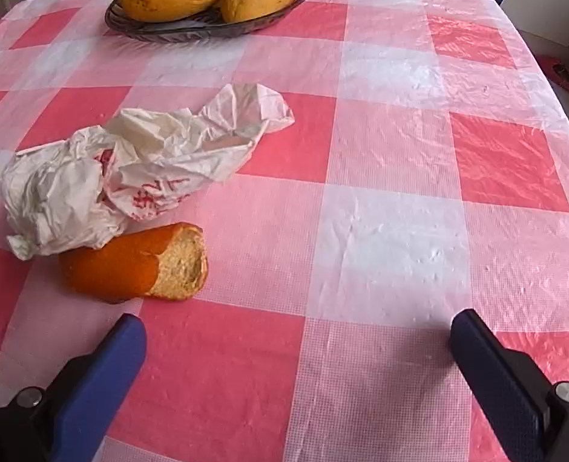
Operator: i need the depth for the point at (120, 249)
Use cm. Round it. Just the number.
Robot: 11
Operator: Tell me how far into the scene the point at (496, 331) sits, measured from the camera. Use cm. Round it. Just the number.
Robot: 11
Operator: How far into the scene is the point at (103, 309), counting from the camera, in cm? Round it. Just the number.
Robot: 12
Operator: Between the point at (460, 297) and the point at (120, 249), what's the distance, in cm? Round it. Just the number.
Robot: 11
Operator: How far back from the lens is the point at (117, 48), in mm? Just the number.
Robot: 207
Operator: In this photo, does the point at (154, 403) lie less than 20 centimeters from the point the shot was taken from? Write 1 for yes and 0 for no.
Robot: 1
